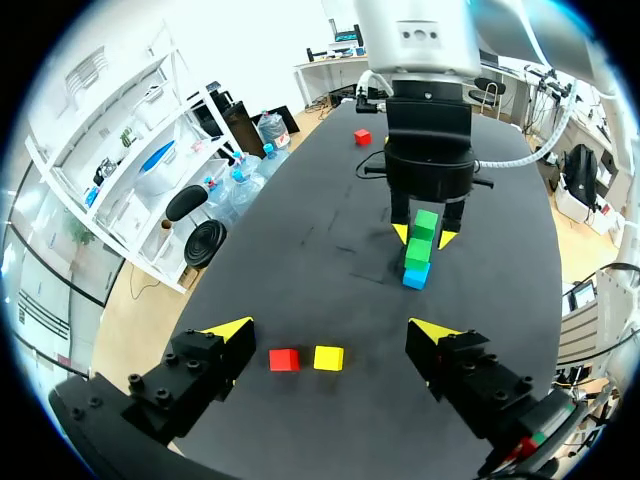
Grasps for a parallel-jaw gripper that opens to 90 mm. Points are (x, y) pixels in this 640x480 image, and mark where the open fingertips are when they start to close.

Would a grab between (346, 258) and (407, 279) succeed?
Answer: No

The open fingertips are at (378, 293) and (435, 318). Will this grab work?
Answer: No

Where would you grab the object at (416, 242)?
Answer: [[402, 270], [415, 234]]

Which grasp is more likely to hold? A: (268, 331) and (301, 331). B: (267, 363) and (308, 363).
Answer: B

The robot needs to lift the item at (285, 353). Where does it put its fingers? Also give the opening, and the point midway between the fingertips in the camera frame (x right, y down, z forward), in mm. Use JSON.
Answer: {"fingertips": [[285, 338], [285, 383]], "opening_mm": 68, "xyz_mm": [-62, 162, 257]}

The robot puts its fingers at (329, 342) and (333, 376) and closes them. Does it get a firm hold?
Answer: Yes

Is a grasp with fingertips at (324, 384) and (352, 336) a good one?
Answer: Yes

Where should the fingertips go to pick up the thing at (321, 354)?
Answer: [[311, 357], [351, 359]]

